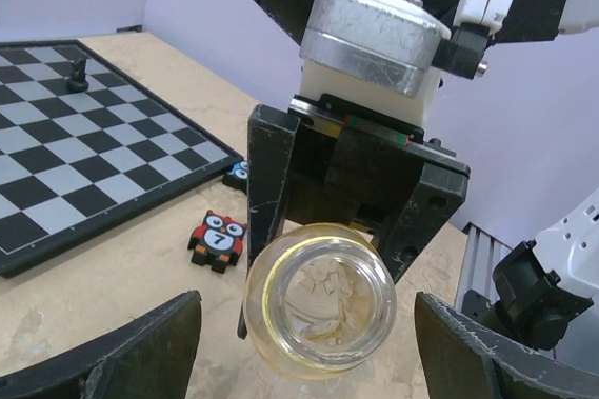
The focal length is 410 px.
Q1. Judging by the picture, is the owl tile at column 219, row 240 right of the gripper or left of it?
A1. Left

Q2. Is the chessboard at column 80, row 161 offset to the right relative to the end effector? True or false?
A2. False

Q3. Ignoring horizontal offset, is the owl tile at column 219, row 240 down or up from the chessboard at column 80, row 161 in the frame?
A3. Down

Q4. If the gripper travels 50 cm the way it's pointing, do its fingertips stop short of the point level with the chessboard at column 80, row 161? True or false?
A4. False

